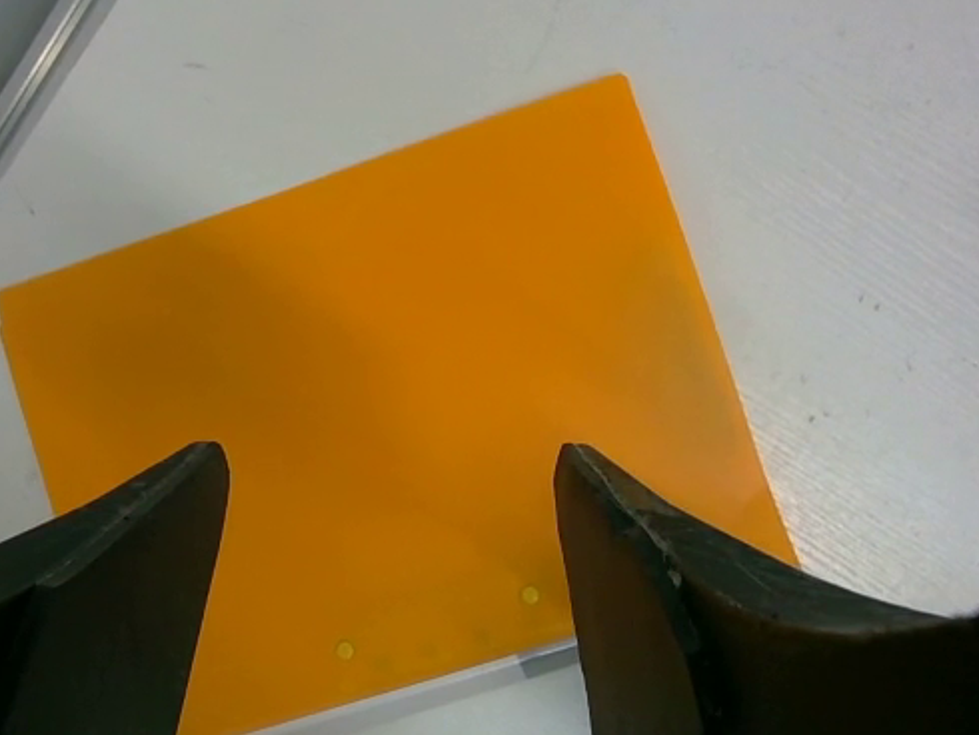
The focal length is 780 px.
The orange file seen at <372, 364> sits on which side of the fingers, left or right? Answer in a sentence. -> Compared with the jaws, the orange file seen at <372, 364> is off to the left.
Estimate the camera's range to the orange file seen at <372, 364>. Answer in a sentence. -> The orange file seen at <372, 364> is at a depth of 35.6 cm.
